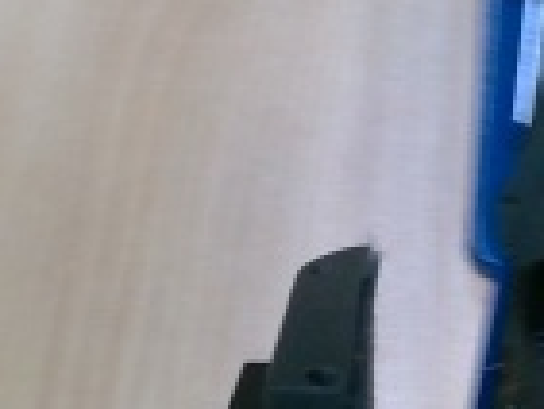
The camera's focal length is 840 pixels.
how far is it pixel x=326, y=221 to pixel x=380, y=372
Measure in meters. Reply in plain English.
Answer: About 0.049 meters apart.
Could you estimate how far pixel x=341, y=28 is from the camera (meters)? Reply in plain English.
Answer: I'd estimate 0.276 meters.
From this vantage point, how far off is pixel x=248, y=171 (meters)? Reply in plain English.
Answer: About 0.271 meters.
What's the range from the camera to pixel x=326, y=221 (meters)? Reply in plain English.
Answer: Estimated at 0.259 meters.
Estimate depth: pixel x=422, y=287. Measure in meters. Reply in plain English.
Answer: Somewhere near 0.244 meters.
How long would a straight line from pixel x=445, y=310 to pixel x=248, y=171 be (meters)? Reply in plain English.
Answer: Best guess: 0.077 meters.
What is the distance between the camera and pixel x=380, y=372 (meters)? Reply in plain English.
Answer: It's 0.241 meters away.
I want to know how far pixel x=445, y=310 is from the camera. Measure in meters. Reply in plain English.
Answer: 0.240 meters or so.
